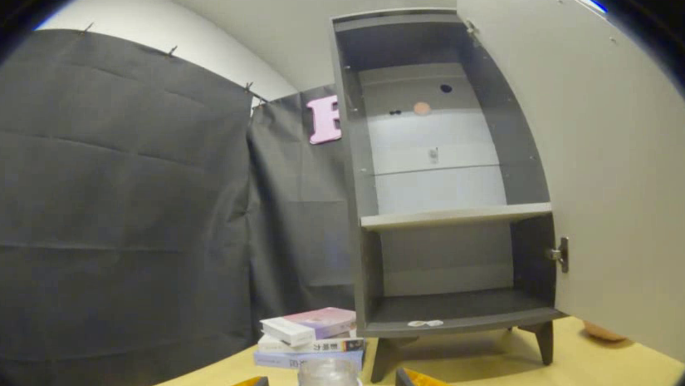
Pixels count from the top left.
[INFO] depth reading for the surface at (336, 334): 59.0 centimetres
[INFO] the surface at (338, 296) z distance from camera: 101.4 centimetres
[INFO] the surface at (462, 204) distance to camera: 70.3 centimetres
